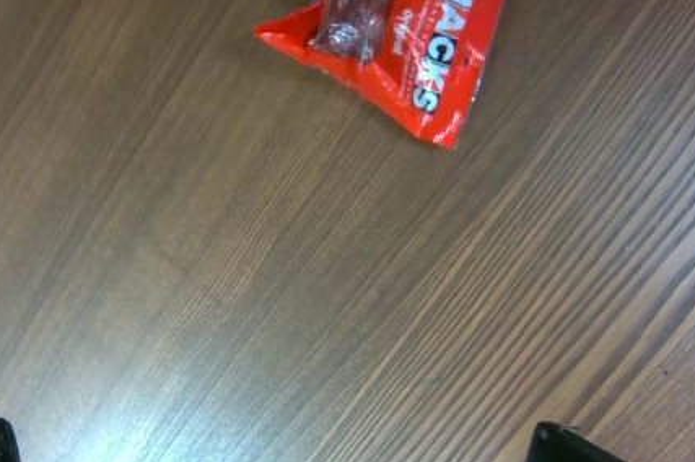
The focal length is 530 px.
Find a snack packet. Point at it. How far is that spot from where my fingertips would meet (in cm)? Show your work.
Where the fingertips would meet: pixel (270, 446), depth ≈ 9.5 cm
Snack packet: pixel (394, 33), depth ≈ 35.2 cm
Ahead = object depth - fingertip depth = 35.2 - 9.5 = 25.7 cm
Right of the fingertips ≈ 8.2 cm
Down from the fingertips ≈ -18.1 cm
Distance = √(ahead² + right² + down²) = √(25.7² + 8.2² + (-18.1)²) = 32.5 cm
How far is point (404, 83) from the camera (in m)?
0.361
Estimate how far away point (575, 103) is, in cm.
35.9
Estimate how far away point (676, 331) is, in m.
0.351
